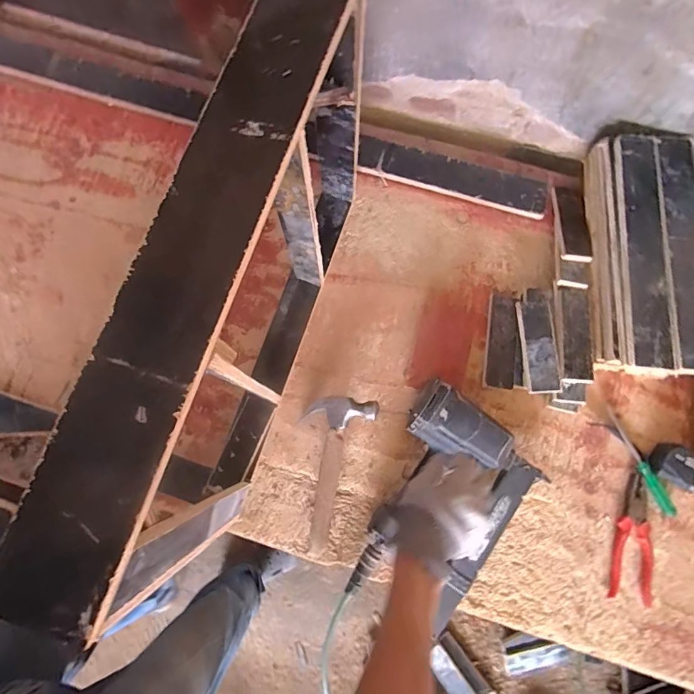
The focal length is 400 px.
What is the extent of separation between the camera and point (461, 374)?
0.686 metres

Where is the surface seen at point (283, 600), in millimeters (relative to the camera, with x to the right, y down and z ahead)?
(-189, 752, 1202)

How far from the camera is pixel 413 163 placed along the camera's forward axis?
762 mm

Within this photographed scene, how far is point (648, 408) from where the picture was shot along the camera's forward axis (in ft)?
2.230

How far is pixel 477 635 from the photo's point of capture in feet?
3.920

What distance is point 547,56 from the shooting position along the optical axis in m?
0.625

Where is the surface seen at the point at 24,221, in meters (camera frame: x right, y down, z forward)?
(-0.578, -0.224, 0.724)

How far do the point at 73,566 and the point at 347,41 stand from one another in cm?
53.7

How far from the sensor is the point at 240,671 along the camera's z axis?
116.7cm

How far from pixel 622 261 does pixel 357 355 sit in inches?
17.41

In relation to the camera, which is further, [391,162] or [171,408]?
[391,162]

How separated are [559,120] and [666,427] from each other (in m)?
0.563

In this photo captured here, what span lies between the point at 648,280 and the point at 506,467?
1.181 ft

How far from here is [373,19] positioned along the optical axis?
65.6cm

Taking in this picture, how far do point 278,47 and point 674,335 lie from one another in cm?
64.1

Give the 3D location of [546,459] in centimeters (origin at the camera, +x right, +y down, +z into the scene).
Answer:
(32.9, 18.5, 66.9)

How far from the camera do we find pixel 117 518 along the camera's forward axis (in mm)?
273

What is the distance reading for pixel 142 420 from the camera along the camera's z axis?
0.286 meters

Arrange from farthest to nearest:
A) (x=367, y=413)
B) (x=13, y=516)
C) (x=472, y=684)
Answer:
(x=472, y=684) > (x=367, y=413) > (x=13, y=516)

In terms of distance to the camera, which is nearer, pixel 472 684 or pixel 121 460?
pixel 121 460

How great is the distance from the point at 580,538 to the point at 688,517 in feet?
0.590

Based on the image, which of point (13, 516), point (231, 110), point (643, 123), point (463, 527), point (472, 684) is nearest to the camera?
point (13, 516)

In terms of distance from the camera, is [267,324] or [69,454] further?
[267,324]
